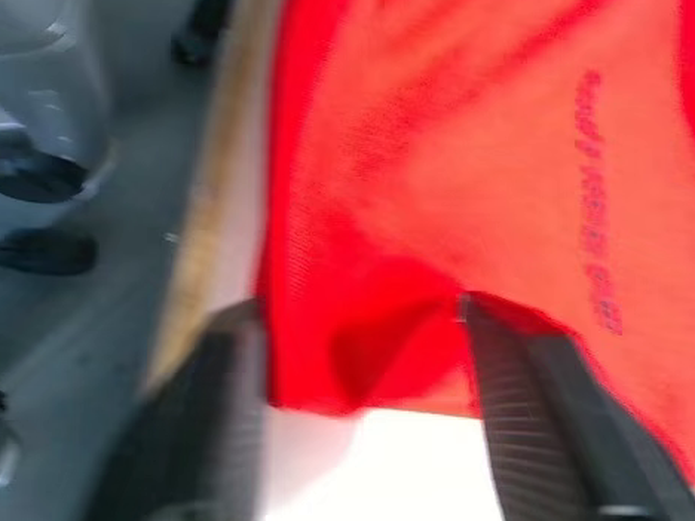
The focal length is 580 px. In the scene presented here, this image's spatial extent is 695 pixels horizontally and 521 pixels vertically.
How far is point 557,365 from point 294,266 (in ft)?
0.143

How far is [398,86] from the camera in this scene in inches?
4.60

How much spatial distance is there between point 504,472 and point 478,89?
0.084 meters

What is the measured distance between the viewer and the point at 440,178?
0.390ft

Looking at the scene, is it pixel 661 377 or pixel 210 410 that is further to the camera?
pixel 661 377

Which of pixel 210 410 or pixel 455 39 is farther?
pixel 455 39

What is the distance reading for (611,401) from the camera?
2.75 inches

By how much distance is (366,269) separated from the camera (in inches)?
4.05

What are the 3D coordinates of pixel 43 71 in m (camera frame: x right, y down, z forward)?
(-0.181, -0.112, 0.337)

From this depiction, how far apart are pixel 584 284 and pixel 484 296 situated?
5.4cm

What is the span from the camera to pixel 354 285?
0.101m

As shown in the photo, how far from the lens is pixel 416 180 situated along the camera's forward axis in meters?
0.115

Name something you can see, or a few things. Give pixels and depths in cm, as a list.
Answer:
- cloth (367, 345): 10.2 cm

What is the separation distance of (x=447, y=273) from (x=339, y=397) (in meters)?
0.033

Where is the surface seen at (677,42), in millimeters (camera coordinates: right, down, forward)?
(102, -67, 177)

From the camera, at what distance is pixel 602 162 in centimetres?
14.8

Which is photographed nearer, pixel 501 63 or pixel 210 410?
pixel 210 410

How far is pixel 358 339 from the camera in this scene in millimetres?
101
